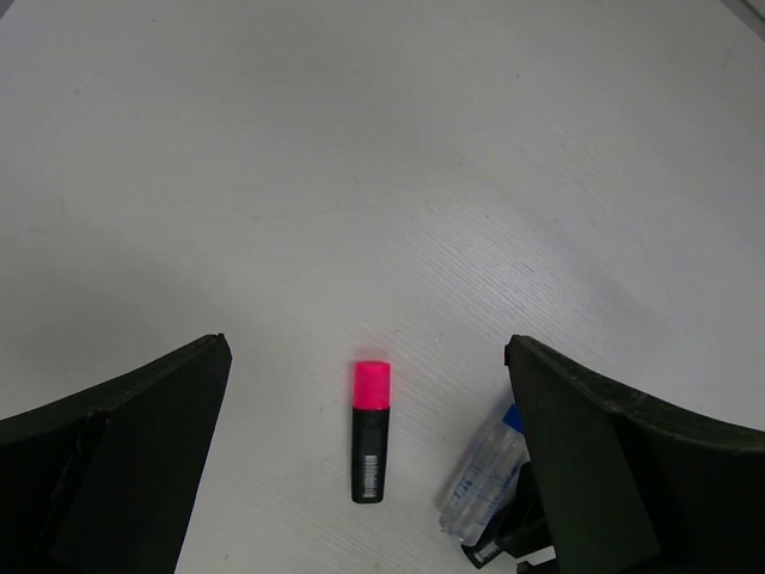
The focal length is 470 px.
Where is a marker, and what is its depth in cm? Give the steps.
Pixel: (371, 373)
Edge pixels: (368, 503), (372, 362)
Size in pixels = √((372 - 368)² + (503 - 362)²) = 141 px
Physical size ≈ 10.5 cm
Distance = focal length × physical size / size in pixels = 470 × 10.5 / 141 = 35.0 cm
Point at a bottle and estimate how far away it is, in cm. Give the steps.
Pixel: (484, 489)
Edge pixels: (467, 464), (515, 489)
Size in pixels = √((515 - 467)² + (489 - 464)²) = 54 px
Physical size ≈ 4.0 cm
Distance = focal length × physical size / size in pixels = 470 × 4.0 / 54 = 34.8 cm
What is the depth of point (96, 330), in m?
0.32
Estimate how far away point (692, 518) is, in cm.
6.2
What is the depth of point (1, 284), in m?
0.31
